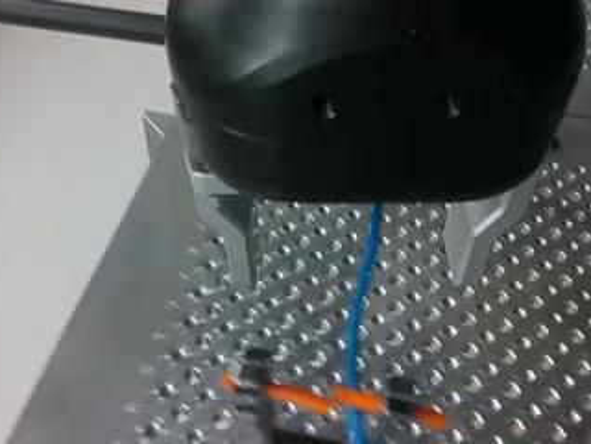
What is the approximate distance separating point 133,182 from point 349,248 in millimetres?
161

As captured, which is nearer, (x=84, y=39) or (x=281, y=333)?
(x=281, y=333)

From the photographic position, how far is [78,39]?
543 millimetres

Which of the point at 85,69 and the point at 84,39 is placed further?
the point at 84,39

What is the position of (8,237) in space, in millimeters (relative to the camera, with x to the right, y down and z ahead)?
(-173, 10, 345)

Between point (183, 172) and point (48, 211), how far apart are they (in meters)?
0.088

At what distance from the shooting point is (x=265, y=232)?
13.69 inches

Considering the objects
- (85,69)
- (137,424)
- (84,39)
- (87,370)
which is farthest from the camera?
(84,39)

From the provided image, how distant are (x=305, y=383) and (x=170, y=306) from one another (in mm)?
87

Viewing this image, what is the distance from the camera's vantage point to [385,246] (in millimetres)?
340

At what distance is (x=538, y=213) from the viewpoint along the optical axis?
0.366 metres

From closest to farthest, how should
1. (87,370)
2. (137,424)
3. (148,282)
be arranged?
(137,424) → (87,370) → (148,282)

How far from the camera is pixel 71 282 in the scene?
0.323 metres

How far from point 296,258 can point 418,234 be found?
8.0 cm

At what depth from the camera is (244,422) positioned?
25.8 cm

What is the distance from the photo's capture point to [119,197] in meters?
0.379

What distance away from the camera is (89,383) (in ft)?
0.898

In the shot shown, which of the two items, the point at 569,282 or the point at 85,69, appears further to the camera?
the point at 85,69

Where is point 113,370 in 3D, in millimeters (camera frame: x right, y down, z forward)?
(-90, 73, 278)

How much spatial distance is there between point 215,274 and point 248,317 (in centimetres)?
3.4

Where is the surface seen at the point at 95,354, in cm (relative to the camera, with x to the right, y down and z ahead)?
(-10.1, 6.7, 28.5)

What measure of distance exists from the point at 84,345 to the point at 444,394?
183mm

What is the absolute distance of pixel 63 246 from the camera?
1.120 feet
